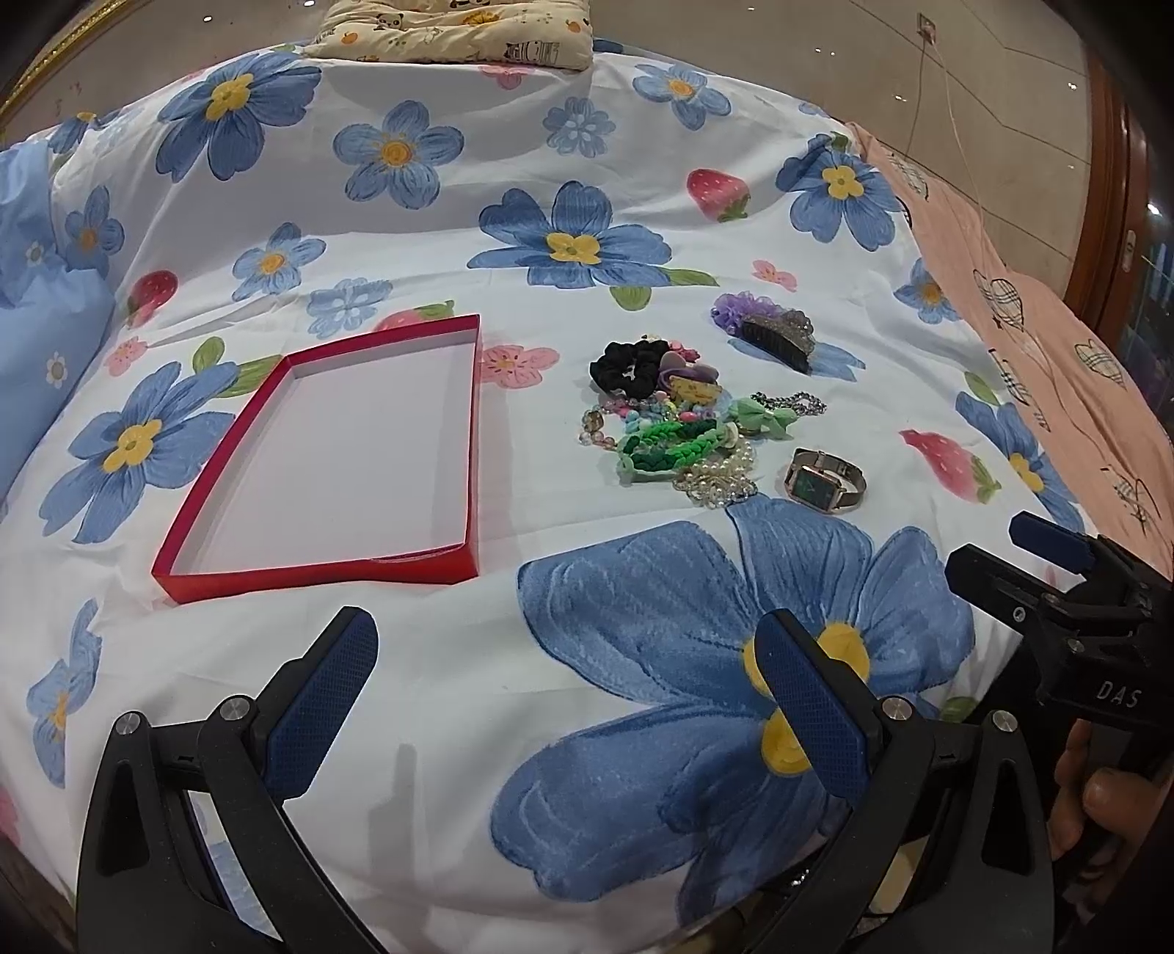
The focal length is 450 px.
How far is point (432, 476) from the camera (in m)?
0.281
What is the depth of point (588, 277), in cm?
52.7
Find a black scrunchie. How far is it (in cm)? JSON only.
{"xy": [629, 369], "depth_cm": 35.9}
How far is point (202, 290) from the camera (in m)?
0.453
